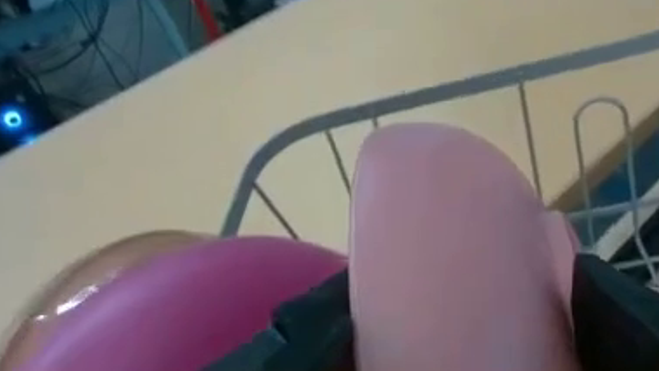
[request] Give me the direct distance from the point at 621,368 to the point at 604,241. Give it in mm.
[reply] 286 millimeters
[request] camera distance: the point at 604,241 less than the point at 93,42? True or false?
[reply] True
[request] how far the point at 35,206 from the point at 9,46
Give it in mm.
[reply] 2168 millimeters
